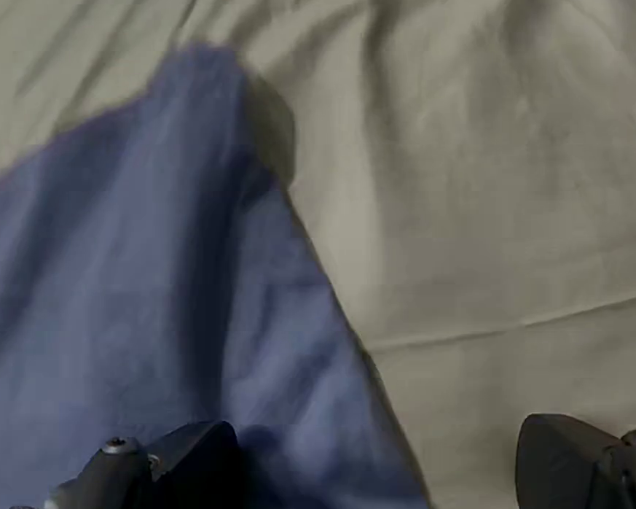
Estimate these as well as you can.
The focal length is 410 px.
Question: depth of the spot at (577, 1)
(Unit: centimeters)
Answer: About 16.0 cm

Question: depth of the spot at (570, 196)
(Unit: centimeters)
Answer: About 11.2 cm

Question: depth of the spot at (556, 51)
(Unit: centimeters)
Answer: About 14.3 cm

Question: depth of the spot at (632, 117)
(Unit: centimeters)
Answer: About 12.3 cm

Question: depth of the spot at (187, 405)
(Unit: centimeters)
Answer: About 11.4 cm

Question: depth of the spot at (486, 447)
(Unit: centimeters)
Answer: About 8.6 cm

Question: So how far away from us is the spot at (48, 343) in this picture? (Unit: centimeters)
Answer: About 13.5 cm

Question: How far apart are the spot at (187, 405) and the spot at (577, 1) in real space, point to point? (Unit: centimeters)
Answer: About 25.0 cm

